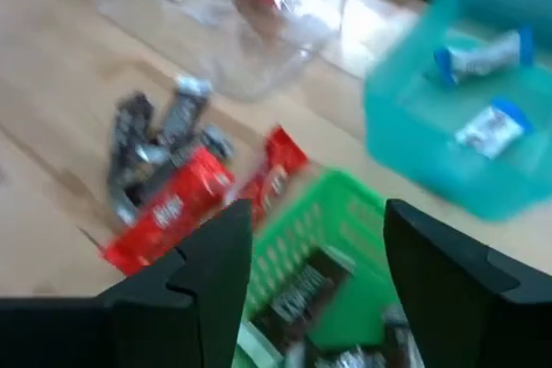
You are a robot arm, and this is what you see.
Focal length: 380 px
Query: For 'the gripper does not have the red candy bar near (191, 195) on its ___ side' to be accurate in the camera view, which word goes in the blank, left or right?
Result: right
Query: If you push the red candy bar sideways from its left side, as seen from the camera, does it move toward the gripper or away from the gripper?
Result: toward the gripper
